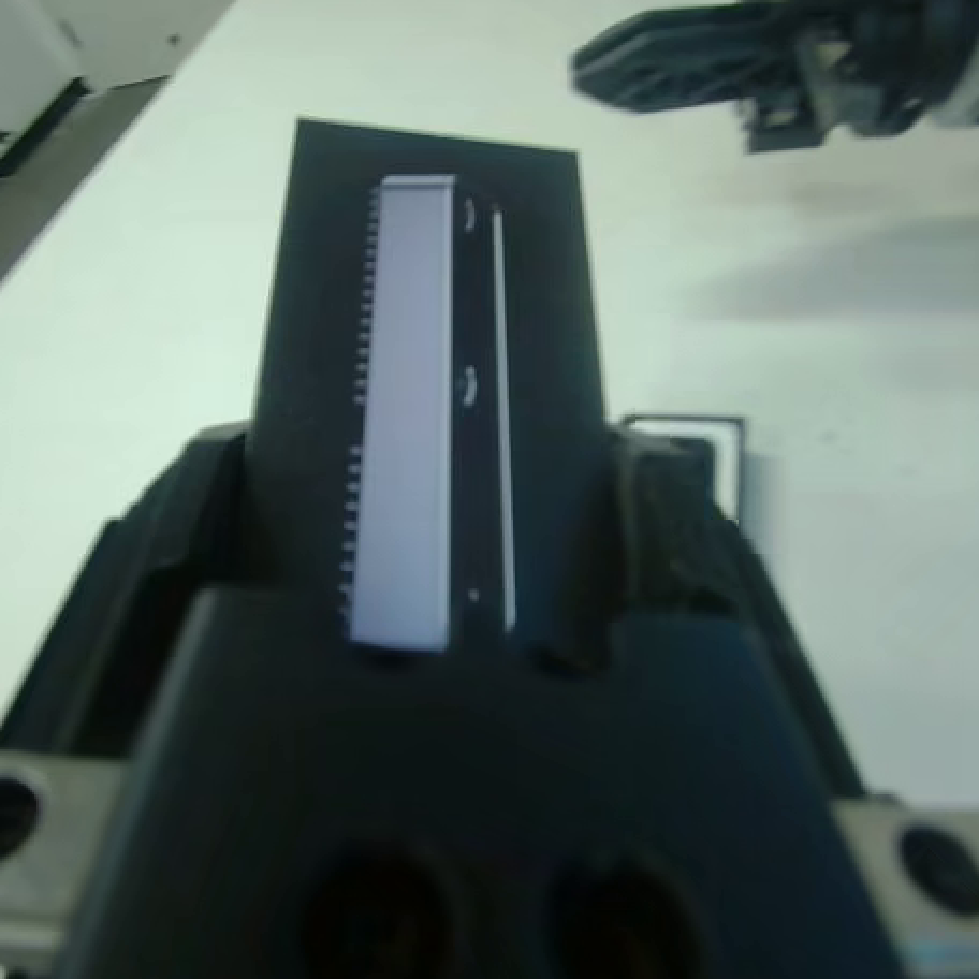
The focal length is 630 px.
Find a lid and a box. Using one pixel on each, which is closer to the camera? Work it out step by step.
Lid: pixel (432, 381), depth ≈ 9.9 cm
Box: pixel (711, 451), depth ≈ 24.9 cm
Compare the depths: 9.9 < 24.9
Answer: lid
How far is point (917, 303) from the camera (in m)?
0.279
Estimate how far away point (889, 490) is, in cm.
24.3
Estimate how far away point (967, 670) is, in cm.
20.7
